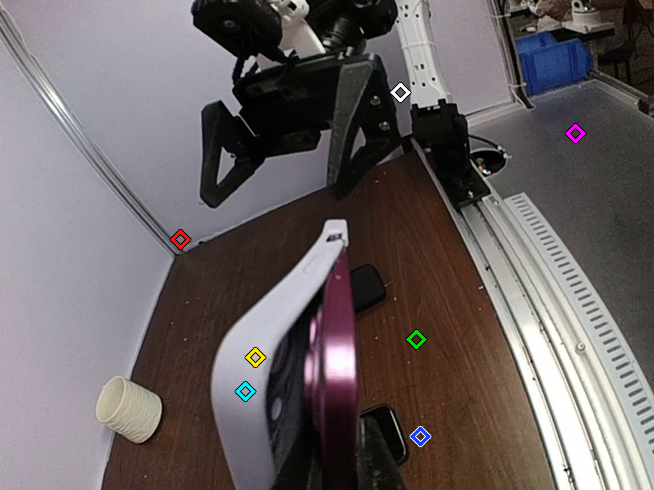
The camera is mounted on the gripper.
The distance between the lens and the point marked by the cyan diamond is 5.9 centimetres.
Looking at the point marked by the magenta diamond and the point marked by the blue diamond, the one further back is the point marked by the magenta diamond.
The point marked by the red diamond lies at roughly 94.9 centimetres from the camera.
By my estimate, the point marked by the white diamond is 69.7 centimetres from the camera.
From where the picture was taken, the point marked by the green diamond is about 41.4 centimetres away.
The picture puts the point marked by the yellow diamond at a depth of 6.2 centimetres.
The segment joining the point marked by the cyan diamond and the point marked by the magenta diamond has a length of 72.4 centimetres.
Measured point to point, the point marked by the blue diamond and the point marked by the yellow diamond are 33.2 centimetres apart.
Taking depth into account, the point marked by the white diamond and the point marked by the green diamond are 54.7 centimetres apart.
